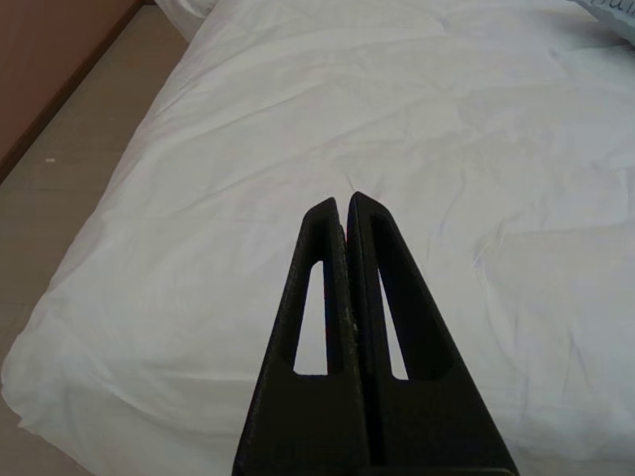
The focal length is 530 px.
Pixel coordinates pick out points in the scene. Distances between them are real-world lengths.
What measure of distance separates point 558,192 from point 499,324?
182mm

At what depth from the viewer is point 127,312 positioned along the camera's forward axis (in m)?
0.420

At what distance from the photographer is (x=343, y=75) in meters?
0.694

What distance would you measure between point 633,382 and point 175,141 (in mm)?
480

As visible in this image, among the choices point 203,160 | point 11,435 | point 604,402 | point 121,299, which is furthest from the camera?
point 11,435

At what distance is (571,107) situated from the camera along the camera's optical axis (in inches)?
25.43

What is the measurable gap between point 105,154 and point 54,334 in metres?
1.211

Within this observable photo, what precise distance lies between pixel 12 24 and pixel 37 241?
27.79 inches

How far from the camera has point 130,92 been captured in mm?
1765

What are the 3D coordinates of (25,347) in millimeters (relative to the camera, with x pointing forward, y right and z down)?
(430, -244, 92)

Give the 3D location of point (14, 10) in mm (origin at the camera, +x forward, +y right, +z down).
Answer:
(1498, -886, -663)

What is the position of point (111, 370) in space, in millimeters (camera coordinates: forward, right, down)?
(405, -161, 103)

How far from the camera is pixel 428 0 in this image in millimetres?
903

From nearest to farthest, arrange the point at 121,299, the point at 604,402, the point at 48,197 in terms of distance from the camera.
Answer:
the point at 604,402, the point at 121,299, the point at 48,197

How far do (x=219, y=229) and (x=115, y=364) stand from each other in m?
0.146

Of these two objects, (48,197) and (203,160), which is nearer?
(203,160)

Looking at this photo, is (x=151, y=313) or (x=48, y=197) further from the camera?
(x=48, y=197)

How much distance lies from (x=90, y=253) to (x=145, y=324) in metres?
0.094

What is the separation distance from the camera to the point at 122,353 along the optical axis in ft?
1.331

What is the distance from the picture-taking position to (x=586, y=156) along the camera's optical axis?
0.568 m

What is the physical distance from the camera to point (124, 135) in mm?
1592

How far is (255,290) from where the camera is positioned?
0.429 m
